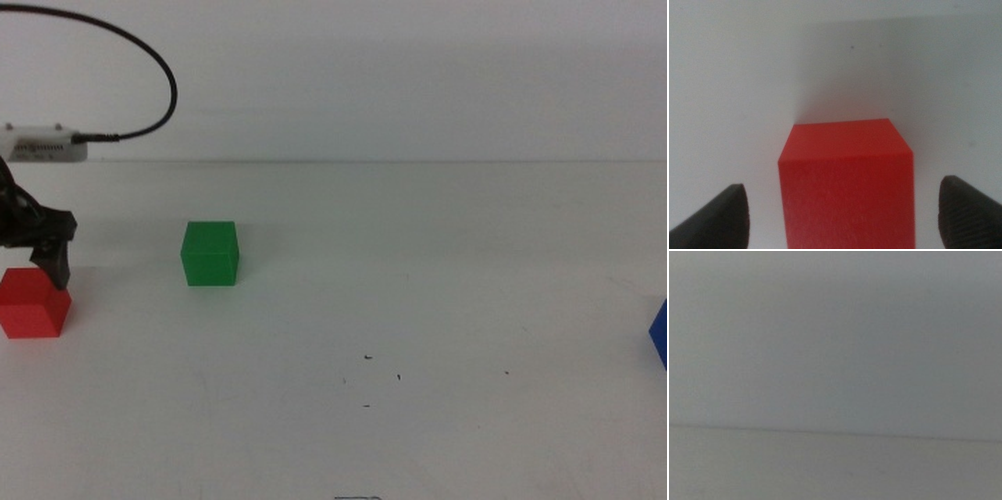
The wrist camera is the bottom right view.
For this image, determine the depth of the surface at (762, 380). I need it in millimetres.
673 millimetres
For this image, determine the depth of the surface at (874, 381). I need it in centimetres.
66 centimetres
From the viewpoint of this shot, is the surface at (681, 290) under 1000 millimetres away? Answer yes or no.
yes
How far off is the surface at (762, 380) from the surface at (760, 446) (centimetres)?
7 centimetres
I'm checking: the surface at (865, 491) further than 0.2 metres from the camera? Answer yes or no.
yes
